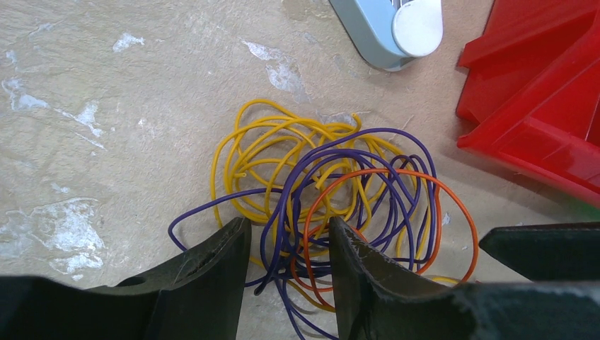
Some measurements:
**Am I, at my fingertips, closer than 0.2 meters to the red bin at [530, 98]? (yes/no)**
Yes.

